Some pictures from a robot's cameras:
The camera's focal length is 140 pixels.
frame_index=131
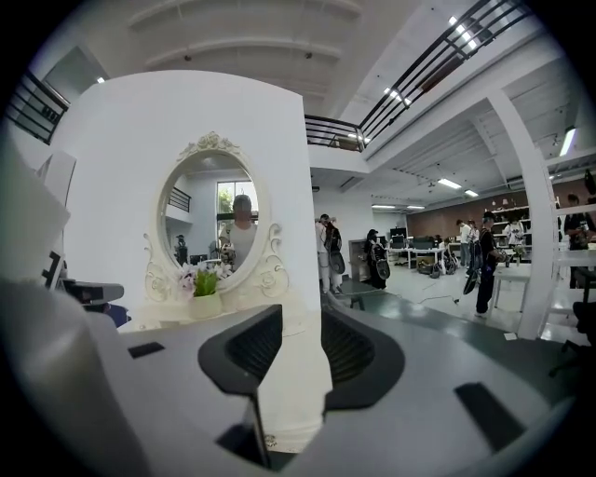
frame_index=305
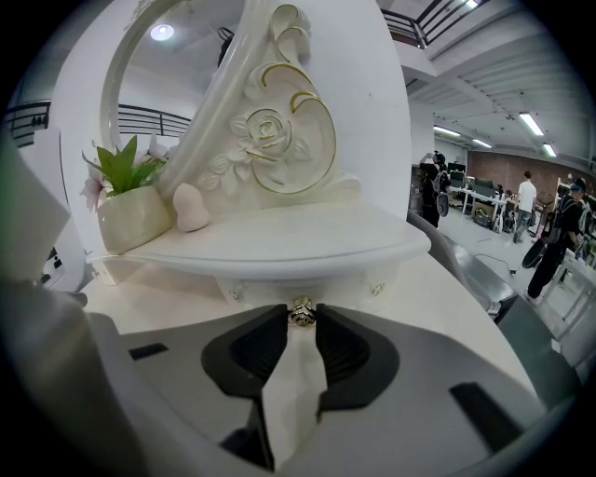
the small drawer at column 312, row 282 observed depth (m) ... 0.109
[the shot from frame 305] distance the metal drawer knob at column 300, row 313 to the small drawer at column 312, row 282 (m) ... 0.027
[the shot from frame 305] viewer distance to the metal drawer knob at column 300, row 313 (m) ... 0.104
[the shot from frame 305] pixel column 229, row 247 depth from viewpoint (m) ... 0.098
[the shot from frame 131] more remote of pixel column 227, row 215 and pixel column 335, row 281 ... pixel column 335, row 281
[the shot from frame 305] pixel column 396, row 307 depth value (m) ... 0.128
